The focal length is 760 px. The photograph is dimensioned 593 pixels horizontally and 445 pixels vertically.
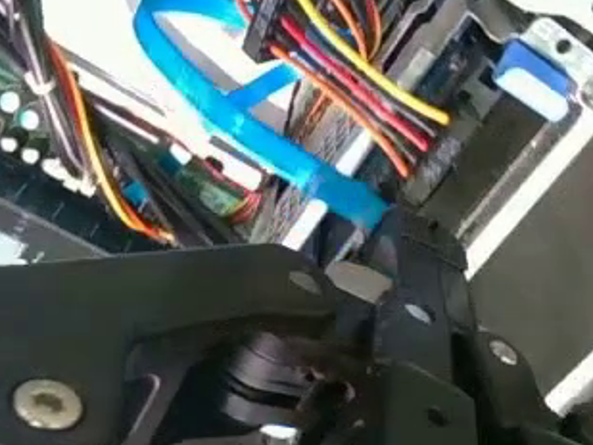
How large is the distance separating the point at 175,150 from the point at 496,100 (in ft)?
0.467

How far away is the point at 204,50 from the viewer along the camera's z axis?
32.5 cm

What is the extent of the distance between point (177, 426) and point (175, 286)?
21 mm

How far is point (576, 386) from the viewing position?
19.0 cm

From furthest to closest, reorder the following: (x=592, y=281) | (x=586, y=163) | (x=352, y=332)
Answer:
(x=586, y=163)
(x=592, y=281)
(x=352, y=332)

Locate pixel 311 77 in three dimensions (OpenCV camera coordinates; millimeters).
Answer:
(4, -33, 178)

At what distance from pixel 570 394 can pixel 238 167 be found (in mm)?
153

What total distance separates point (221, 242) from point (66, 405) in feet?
0.678

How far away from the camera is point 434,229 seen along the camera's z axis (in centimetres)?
16.3

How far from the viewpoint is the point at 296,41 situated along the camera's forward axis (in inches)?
6.83

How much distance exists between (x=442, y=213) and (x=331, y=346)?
82 millimetres

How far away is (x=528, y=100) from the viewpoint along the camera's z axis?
0.534 ft

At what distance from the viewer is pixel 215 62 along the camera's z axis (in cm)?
32.7

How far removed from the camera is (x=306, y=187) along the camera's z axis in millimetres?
183

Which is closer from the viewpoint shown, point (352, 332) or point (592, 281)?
point (352, 332)

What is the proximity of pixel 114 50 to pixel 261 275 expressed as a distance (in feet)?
0.792

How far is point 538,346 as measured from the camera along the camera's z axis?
0.242m

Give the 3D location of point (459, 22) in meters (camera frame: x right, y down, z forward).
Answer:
(0.037, -0.045, 0.173)

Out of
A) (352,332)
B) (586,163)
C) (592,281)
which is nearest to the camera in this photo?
(352,332)

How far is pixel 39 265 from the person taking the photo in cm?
9.3

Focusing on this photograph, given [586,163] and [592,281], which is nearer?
[592,281]

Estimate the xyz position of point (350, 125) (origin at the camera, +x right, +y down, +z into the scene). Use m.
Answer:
(0.014, -0.025, 0.199)
